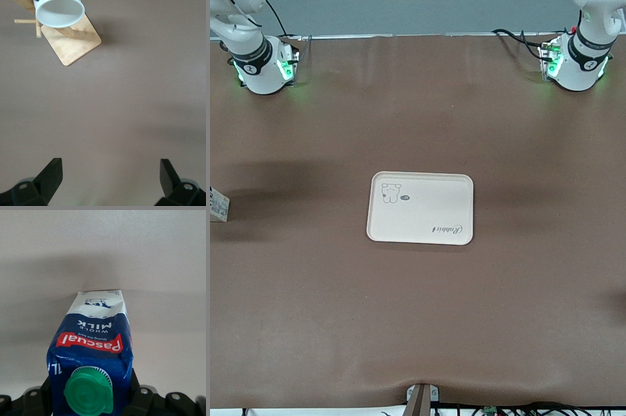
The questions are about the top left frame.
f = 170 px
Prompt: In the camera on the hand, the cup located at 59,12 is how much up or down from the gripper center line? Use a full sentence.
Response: The TCP, moving up or down in the tool frame to center on the cup located at 59,12, needs to go 23.0 cm up.

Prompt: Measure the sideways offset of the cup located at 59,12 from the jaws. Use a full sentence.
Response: To line the gripper up with the cup located at 59,12, it needs to move 11.5 cm to the left.

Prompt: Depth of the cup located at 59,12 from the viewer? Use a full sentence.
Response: The range from the camera to the cup located at 59,12 is 32.8 cm.

